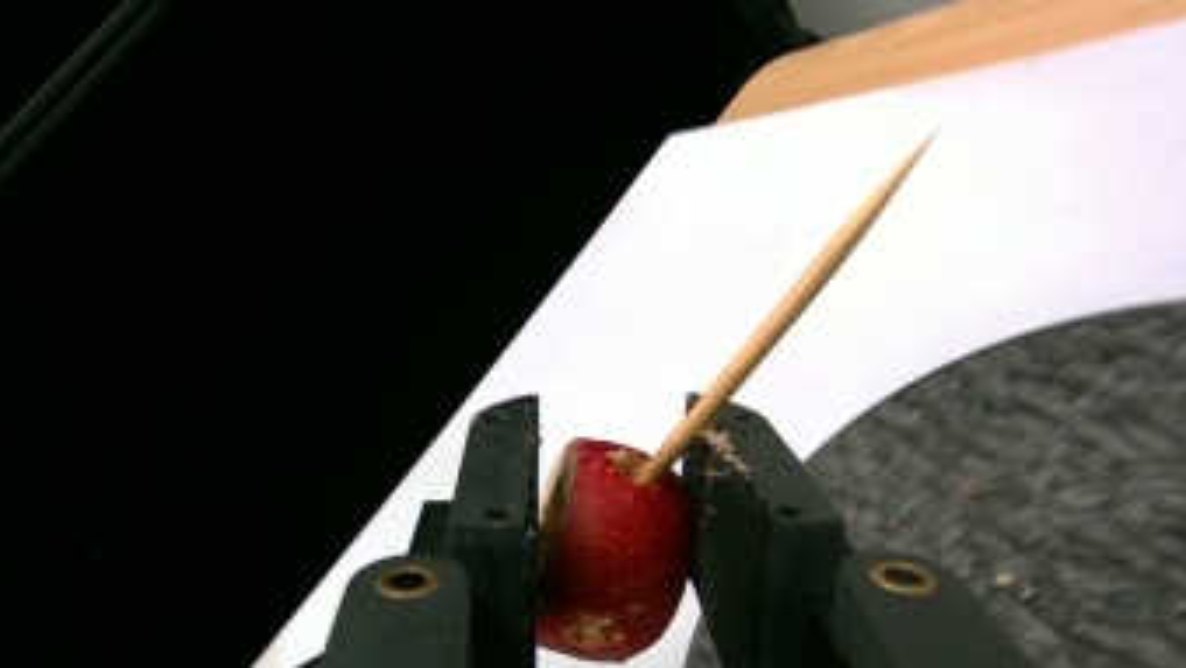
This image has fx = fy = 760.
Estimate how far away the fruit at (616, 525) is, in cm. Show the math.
True span ≈ 2.8 cm
Endpoints: (611, 660), (619, 446)
Span in pixels = √((619 − 611)² + (660 − 446)²) = 214 px
Depth = focal length × true span ÷ span in pixels = 760 × 2.8 ÷ 214 = 9.9 cm
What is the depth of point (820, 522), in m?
0.074
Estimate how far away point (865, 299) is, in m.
0.306
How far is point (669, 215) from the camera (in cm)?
48.8
